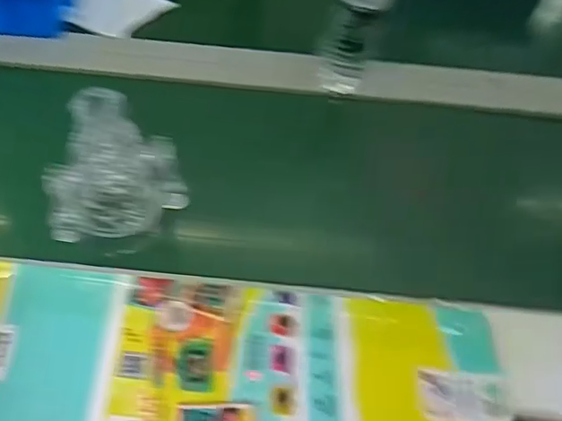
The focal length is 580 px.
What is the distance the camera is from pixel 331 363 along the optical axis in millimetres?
507

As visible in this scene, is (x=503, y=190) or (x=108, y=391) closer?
(x=108, y=391)

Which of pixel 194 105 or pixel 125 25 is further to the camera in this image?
pixel 194 105

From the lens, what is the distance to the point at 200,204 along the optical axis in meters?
0.998

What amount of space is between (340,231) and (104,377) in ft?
1.671

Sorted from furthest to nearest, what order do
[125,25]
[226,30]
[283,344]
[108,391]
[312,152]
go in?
[226,30], [312,152], [125,25], [283,344], [108,391]

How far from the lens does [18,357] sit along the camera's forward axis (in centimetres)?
46.4

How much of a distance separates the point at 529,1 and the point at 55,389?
3.613 ft

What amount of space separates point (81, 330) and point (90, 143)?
0.195m

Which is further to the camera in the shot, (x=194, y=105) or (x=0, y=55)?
(x=194, y=105)

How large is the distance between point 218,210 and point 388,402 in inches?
21.38

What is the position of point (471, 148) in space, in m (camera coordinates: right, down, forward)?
(0.251, -0.083, 0.814)

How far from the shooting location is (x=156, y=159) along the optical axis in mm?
587

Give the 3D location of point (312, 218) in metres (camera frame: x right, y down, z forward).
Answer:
(0.047, 0.012, 0.933)

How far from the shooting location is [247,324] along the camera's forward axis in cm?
51.2

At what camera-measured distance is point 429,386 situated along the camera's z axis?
1.680 feet

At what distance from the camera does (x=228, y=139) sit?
989 millimetres

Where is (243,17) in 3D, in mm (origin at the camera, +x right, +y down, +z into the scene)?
(-94, -474, 1425)

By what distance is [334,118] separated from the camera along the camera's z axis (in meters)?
0.919

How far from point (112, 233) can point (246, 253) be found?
0.416 m

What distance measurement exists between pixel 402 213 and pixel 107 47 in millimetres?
552

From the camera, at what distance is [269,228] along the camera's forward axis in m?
0.958

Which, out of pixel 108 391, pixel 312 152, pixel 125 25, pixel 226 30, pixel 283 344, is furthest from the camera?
pixel 226 30
